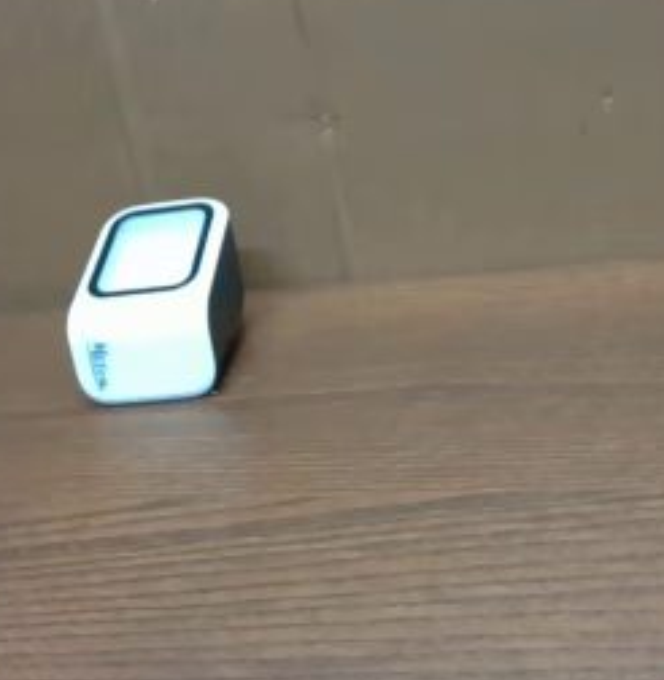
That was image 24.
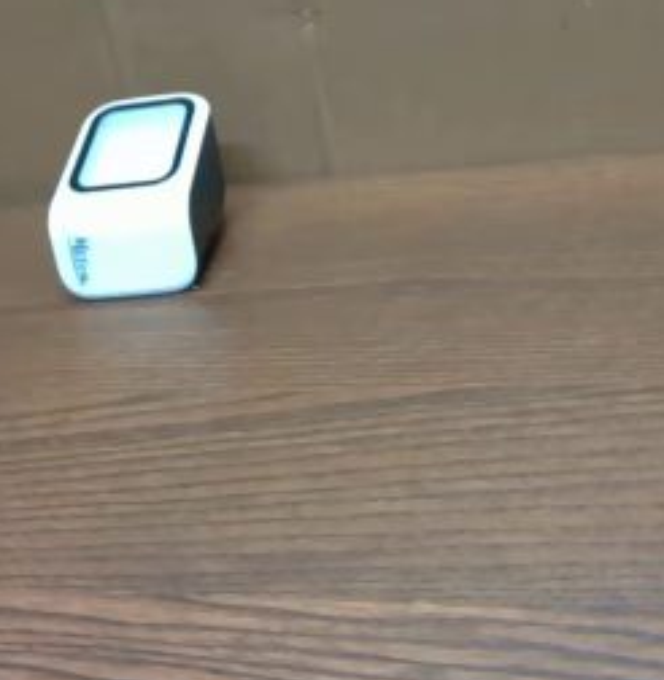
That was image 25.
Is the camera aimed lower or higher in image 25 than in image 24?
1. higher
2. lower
2

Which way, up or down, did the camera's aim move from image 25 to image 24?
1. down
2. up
2

